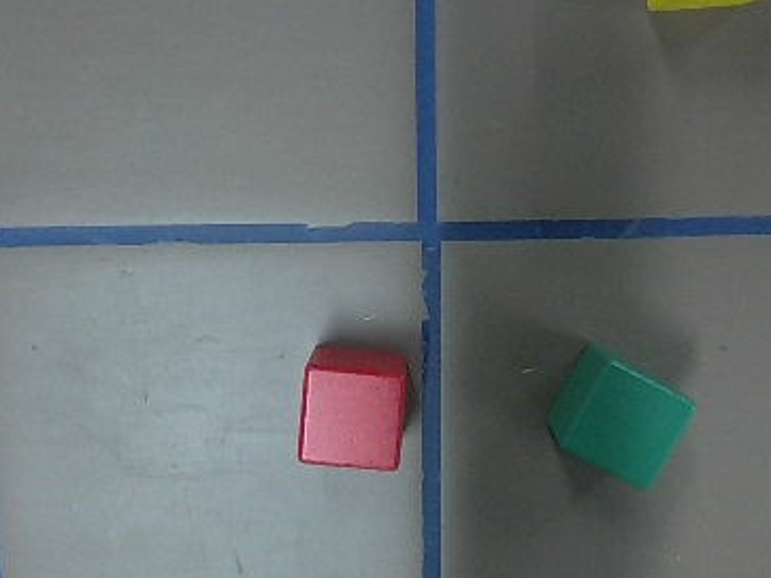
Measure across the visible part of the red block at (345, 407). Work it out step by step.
True size ≈ 4.9 cm
Endpoints: (304, 403), (405, 413)
Size in the image = sqrt((405 - 304)^2 + (413 - 403)^2) = 101 px
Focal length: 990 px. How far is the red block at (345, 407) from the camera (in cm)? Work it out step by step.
Distance = focal length * true size / size in the image = 990 * 4.9 / 101 = 48.0 cm
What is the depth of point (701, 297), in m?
0.514
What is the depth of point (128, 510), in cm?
53.6
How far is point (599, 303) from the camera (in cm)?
51.5
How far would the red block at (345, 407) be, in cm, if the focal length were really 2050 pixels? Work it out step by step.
Distance = focal length * true size / size in the image = 2050 * 4.9 / 101 = 99.5 cm
